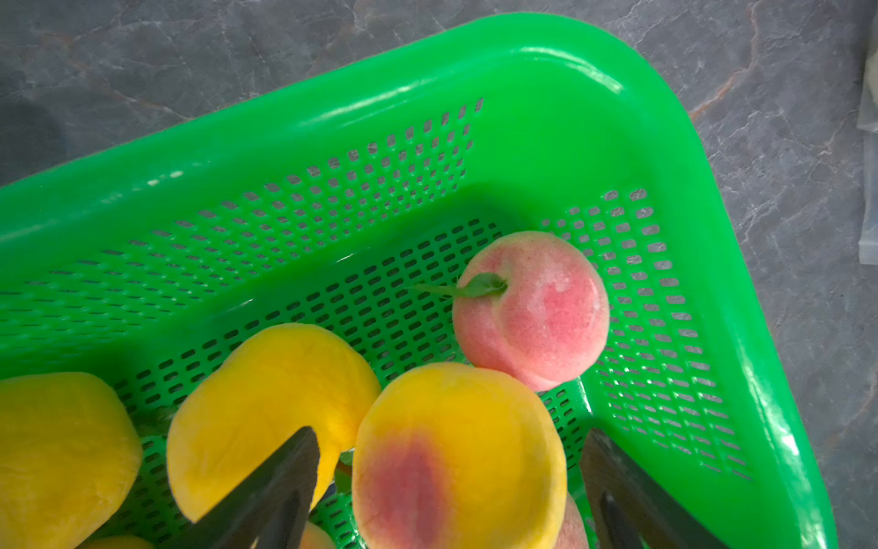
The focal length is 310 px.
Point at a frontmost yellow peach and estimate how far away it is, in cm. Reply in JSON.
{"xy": [461, 467], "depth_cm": 8.6}
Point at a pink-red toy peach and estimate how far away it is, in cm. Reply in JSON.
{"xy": [532, 330], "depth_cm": 12.2}
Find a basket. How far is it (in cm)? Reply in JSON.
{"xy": [336, 191], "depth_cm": 12.3}
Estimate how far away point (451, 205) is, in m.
0.185
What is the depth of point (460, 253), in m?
0.189
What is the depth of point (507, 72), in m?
0.105
